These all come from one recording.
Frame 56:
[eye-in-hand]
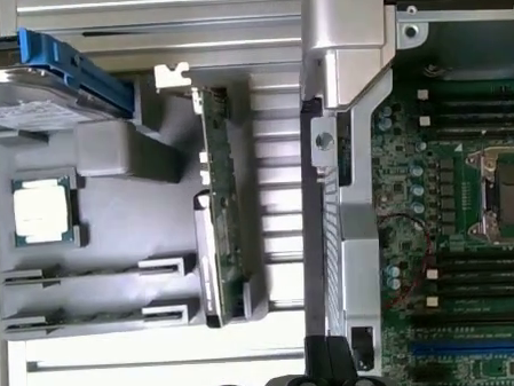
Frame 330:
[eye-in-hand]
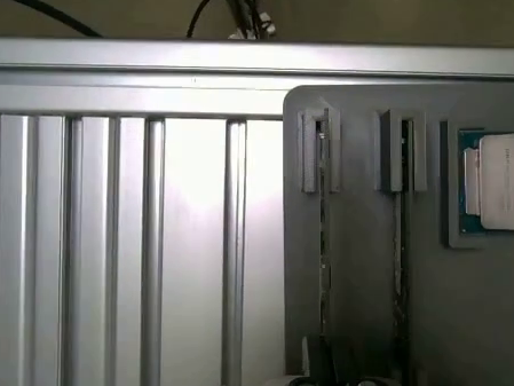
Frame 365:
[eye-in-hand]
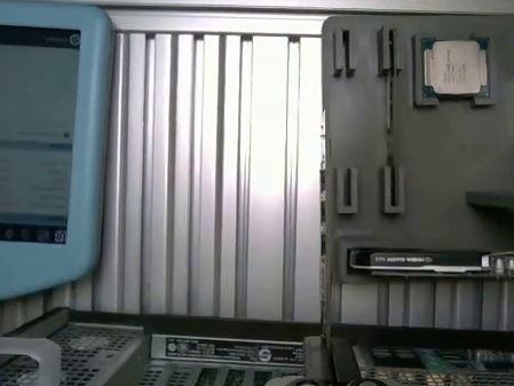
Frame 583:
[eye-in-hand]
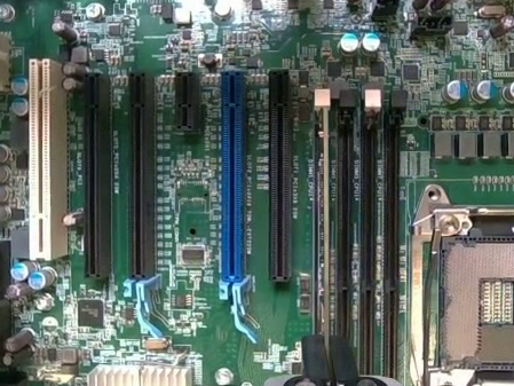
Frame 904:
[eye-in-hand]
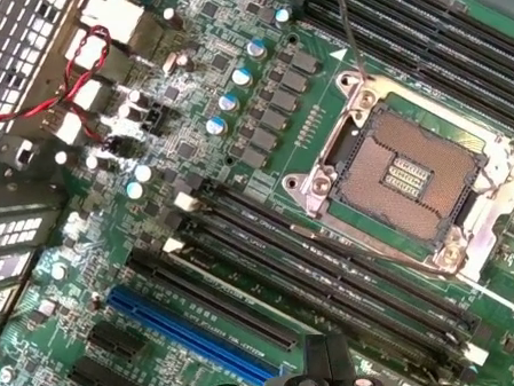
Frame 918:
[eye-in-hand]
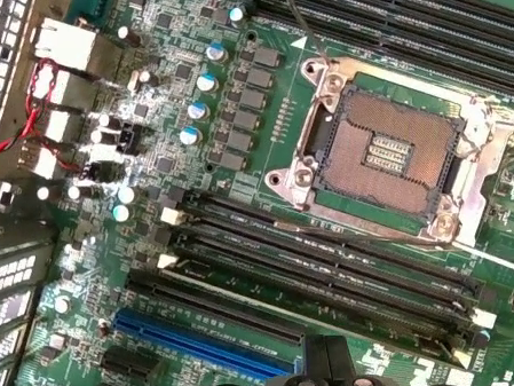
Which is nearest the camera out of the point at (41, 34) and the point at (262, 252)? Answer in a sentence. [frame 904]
The point at (41, 34) is closest.
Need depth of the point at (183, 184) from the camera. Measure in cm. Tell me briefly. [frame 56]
About 37.6 cm from the camera.
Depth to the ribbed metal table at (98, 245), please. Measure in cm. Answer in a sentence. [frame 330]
The camera is 22.6 cm from the ribbed metal table at (98, 245).
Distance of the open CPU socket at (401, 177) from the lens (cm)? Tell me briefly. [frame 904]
Looks like 21.3 cm.
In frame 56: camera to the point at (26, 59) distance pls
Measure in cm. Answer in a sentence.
It's 22.3 cm away.
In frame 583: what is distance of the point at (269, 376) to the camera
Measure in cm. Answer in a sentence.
I'd say 20.5 cm.
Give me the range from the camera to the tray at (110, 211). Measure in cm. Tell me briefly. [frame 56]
38.0 cm.
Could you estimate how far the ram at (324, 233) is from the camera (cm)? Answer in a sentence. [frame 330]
It's roughly 20.8 cm from the lens.
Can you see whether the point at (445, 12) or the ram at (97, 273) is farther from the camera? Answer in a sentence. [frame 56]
It's the ram at (97, 273).
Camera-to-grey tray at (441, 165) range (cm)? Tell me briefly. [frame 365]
Approximately 35.7 cm.
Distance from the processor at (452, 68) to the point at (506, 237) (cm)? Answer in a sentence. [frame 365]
It comes to 14.5 cm.
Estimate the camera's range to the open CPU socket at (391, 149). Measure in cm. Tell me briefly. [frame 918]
About 21.1 cm from the camera.
